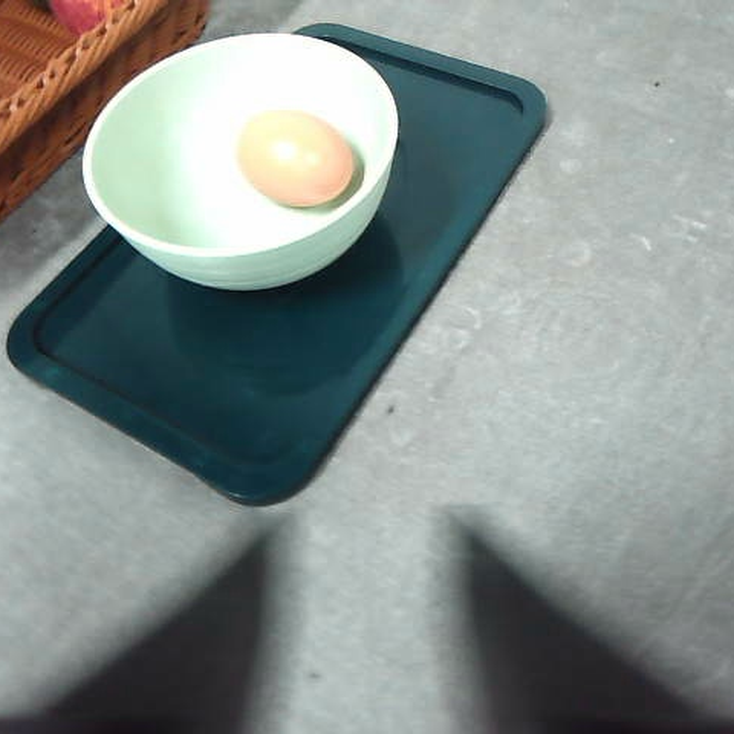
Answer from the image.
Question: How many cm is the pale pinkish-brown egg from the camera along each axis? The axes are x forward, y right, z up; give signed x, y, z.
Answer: (32.2, -3.2, 9.6)

